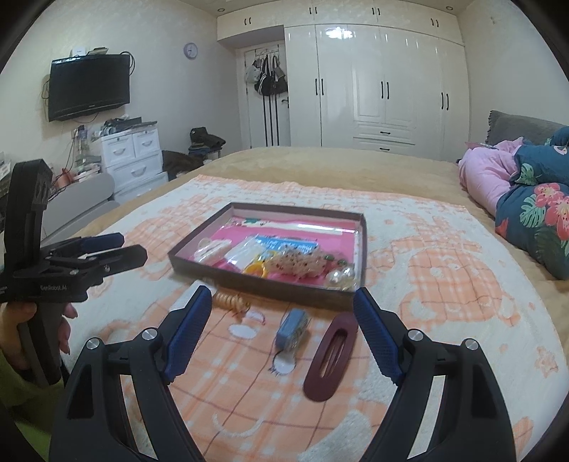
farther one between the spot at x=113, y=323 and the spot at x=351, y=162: the spot at x=351, y=162
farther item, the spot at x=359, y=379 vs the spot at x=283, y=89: the spot at x=283, y=89
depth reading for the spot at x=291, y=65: 2.122 m
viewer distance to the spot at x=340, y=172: 0.869 m
